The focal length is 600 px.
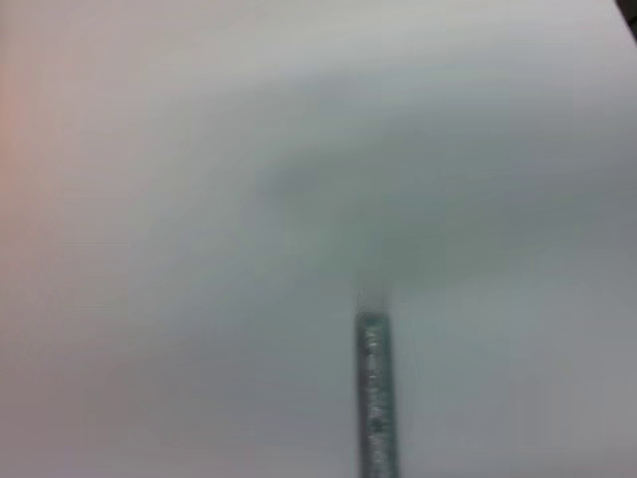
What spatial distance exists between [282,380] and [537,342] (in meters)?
0.105

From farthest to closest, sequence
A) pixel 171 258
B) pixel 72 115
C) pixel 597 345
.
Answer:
1. pixel 72 115
2. pixel 171 258
3. pixel 597 345

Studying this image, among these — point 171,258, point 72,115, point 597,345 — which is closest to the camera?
point 597,345

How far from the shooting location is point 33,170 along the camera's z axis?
0.991 feet

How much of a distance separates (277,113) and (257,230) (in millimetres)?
66

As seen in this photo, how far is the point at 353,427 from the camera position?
0.240 metres

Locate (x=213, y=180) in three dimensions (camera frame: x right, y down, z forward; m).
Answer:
(-0.047, -0.029, 0.292)

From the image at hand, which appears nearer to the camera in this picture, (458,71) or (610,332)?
(610,332)

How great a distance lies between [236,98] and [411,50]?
0.307ft

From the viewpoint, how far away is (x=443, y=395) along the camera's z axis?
242 mm

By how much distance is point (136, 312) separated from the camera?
26.7 cm

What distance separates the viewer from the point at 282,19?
330mm

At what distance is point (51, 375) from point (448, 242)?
180 mm

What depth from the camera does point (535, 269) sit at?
26.1 cm

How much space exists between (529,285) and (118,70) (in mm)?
232

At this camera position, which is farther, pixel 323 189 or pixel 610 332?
pixel 323 189

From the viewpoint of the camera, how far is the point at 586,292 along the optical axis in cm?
25.5

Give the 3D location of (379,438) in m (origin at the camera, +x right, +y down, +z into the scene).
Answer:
(0.026, 0.076, 0.236)

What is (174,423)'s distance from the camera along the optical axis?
246 mm

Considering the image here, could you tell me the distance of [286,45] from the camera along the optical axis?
32.3 centimetres

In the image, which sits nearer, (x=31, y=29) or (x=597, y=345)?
(x=597, y=345)

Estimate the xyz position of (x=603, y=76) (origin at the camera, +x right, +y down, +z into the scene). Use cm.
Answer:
(14.3, -8.1, 29.9)

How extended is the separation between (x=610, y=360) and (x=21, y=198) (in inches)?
10.74
